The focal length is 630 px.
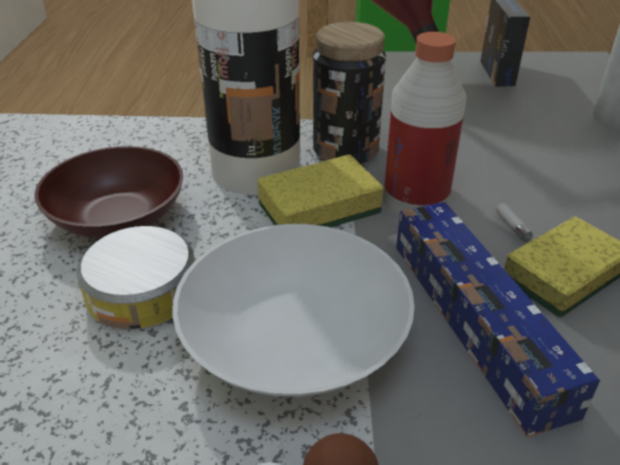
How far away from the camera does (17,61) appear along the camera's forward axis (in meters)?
2.477

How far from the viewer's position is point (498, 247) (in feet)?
1.735

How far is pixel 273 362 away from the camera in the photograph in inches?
16.75

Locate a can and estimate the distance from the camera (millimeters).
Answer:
(134, 276), 448 millimeters

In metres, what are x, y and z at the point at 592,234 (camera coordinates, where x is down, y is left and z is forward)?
(0.002, -0.225, 0.501)

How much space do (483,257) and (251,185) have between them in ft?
0.752

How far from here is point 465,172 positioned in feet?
2.035

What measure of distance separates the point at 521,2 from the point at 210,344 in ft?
10.083

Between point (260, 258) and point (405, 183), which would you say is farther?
point (405, 183)

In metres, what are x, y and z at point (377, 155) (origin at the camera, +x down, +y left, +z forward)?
(-0.079, -0.069, 0.646)

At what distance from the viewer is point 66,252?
524 mm

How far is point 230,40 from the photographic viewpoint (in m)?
0.500

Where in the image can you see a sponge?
(566, 265)

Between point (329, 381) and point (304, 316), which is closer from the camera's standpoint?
point (329, 381)

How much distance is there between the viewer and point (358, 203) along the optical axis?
0.547 meters

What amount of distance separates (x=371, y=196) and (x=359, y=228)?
0.030 m

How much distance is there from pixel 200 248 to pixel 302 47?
86.64 inches

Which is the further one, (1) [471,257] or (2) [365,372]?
(1) [471,257]

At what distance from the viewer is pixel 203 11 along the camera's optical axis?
1.630 ft
